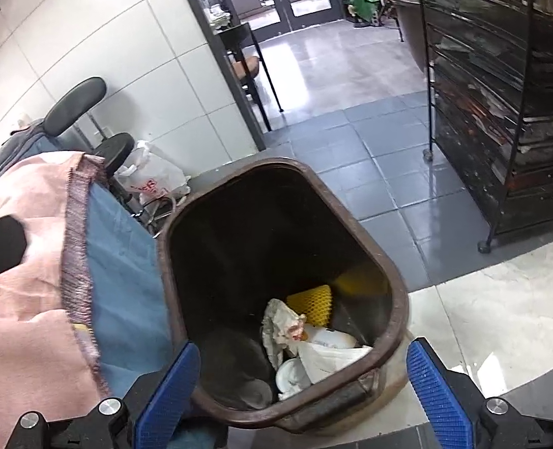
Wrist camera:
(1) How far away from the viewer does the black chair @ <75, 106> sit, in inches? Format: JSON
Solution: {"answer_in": 39.8}
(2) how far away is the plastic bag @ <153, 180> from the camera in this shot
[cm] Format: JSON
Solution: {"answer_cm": 123.9}
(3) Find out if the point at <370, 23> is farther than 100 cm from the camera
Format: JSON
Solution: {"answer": true}
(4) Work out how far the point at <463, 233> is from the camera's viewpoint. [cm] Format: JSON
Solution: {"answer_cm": 79.9}
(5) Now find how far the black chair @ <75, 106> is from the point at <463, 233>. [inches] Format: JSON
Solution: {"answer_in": 57.9}
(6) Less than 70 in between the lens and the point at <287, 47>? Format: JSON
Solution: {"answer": false}
